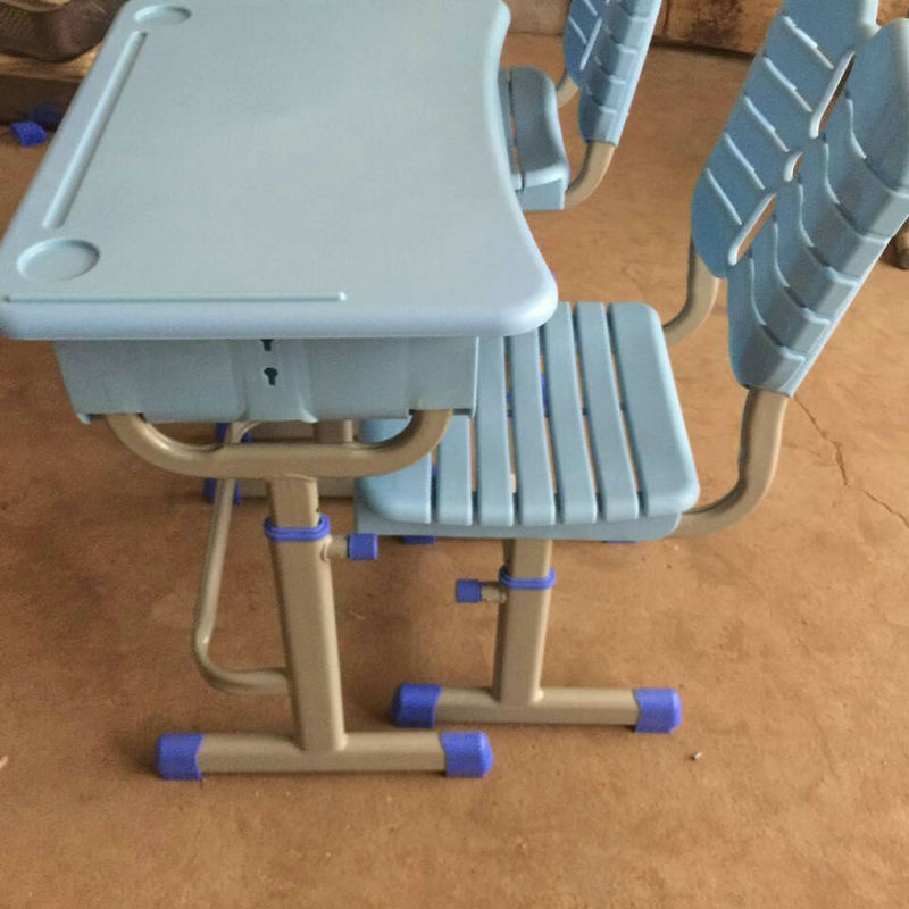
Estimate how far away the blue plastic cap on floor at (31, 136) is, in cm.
290.0
